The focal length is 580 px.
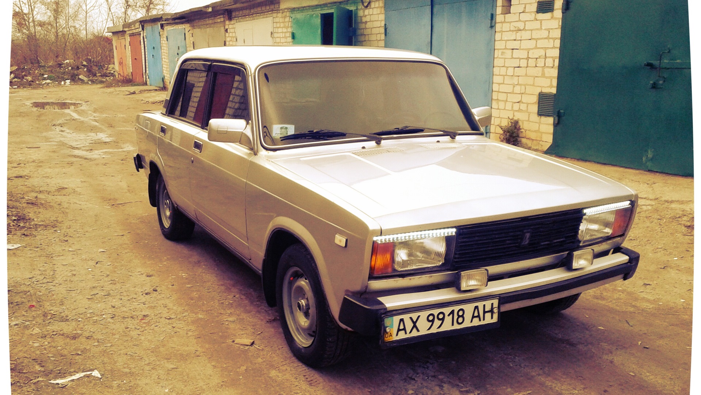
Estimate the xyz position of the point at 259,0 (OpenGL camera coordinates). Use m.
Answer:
(-2.87, 6.24, -18.34)

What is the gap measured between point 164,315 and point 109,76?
37727mm

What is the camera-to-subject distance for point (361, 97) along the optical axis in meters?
3.80

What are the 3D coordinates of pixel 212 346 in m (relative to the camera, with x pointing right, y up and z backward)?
(-0.82, -0.88, -3.43)

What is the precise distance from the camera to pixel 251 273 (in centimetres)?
469

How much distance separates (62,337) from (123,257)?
1.53 meters

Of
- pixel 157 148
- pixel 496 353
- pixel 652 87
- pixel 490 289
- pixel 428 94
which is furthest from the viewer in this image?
pixel 652 87

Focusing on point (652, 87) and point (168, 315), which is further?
point (652, 87)

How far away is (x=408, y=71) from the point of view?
4.09 meters

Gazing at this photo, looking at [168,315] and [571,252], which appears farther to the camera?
[168,315]

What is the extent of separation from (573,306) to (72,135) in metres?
11.7

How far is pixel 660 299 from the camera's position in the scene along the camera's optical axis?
4207 millimetres

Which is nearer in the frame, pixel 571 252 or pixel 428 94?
pixel 571 252

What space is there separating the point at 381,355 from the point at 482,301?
881 millimetres

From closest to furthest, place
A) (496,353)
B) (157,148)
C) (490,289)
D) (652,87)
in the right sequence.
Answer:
(490,289)
(496,353)
(157,148)
(652,87)

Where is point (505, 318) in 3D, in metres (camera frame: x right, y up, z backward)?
(1.03, -0.81, -3.87)

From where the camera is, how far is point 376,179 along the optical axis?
299 cm

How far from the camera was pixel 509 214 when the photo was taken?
270 centimetres

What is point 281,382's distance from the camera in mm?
3023

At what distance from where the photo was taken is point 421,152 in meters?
3.58

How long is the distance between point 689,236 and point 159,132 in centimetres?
500

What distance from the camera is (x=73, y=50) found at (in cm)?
3975

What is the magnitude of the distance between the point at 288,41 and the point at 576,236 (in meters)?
15.6
